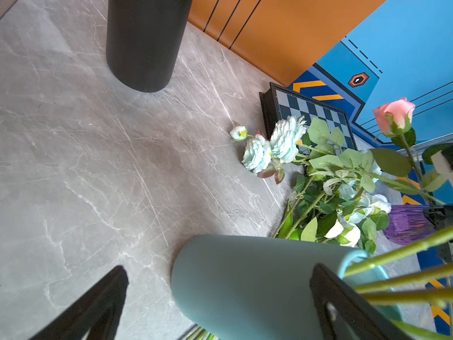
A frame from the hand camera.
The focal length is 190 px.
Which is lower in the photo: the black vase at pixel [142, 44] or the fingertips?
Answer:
the fingertips
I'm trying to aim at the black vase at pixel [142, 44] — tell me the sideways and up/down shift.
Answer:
9.8 centimetres left and 10.9 centimetres up
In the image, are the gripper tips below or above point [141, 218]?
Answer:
below
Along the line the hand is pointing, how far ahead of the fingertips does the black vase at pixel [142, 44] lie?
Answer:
21.6 centimetres
